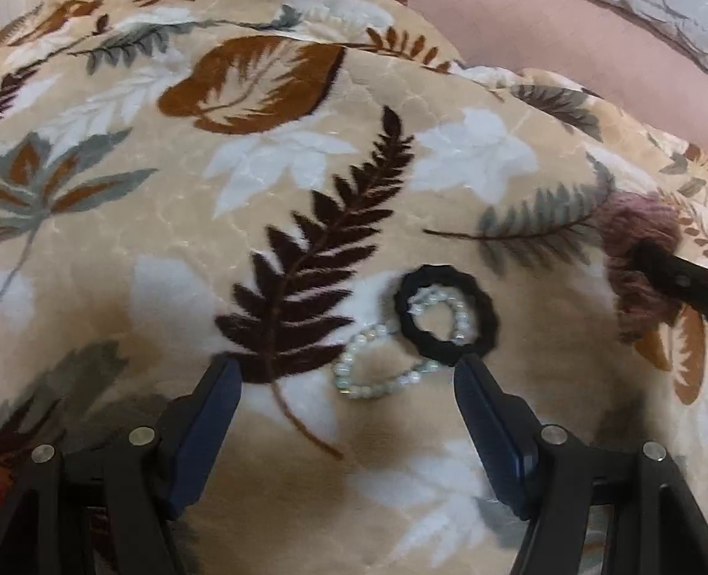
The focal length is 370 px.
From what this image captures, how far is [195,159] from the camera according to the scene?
20.8 centimetres

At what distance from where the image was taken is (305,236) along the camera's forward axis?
193 mm

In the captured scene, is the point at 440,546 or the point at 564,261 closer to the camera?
the point at 440,546

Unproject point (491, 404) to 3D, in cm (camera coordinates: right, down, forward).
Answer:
(3.6, 3.1, 8.9)

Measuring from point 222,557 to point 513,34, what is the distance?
0.519 metres

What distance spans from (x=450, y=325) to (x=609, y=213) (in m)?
0.104

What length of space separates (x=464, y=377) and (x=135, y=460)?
0.092m

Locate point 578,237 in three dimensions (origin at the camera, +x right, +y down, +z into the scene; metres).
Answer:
(0.164, -0.034, 0.233)

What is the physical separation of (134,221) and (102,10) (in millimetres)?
372

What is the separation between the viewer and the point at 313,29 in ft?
1.004

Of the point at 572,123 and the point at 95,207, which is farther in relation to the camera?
the point at 572,123

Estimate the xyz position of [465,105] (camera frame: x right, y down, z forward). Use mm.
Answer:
(92, -147, 268)

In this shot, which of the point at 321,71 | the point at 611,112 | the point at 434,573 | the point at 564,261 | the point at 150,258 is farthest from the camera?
the point at 611,112

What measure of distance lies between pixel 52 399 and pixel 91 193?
5.05 inches

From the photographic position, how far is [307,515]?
122 mm

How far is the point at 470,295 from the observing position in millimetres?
188

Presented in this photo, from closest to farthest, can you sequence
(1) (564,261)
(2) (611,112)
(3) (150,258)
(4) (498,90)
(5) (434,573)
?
(5) (434,573), (3) (150,258), (1) (564,261), (4) (498,90), (2) (611,112)

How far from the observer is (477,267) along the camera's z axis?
0.204 meters

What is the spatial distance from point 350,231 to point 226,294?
75 millimetres

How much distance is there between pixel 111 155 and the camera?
201 mm

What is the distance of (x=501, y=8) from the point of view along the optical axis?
318 mm

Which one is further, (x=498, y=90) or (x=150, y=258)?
(x=498, y=90)

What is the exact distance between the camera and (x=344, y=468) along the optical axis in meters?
0.136
